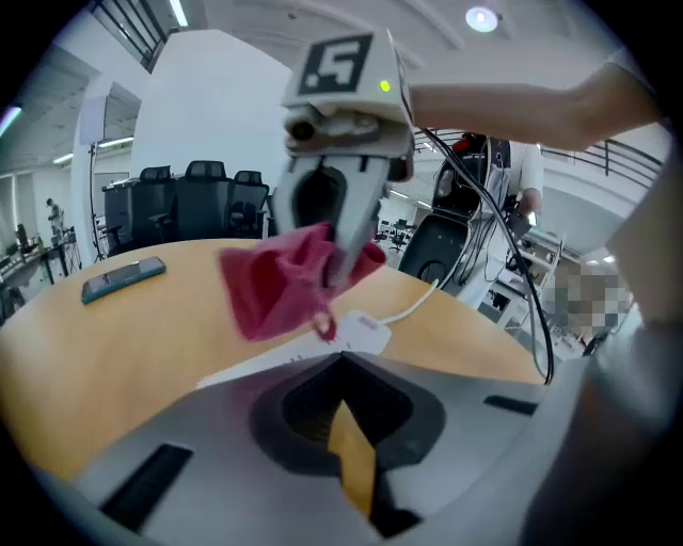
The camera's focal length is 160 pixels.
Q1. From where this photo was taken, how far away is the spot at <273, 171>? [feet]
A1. 7.4 feet

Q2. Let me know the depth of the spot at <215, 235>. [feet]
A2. 4.0 feet

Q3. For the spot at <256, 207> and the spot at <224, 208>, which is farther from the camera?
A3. The spot at <256, 207>

